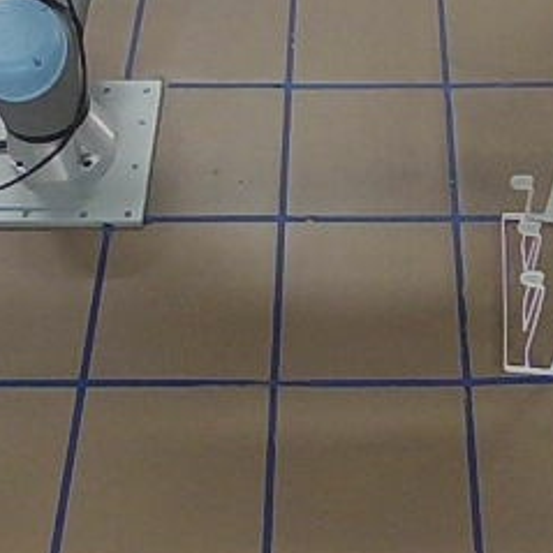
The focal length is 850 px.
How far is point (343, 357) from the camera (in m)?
1.078
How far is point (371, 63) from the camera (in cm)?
131.5
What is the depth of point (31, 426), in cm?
103.5
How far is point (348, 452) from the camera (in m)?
1.021
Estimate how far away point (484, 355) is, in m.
1.076
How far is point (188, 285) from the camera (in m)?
1.132
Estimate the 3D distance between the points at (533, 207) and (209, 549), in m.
0.610
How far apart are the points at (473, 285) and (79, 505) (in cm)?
55.2
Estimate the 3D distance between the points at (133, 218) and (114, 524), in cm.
41.3
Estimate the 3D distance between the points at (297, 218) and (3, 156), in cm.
42.7
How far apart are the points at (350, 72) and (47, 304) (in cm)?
55.7
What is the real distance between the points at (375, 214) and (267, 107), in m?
0.248
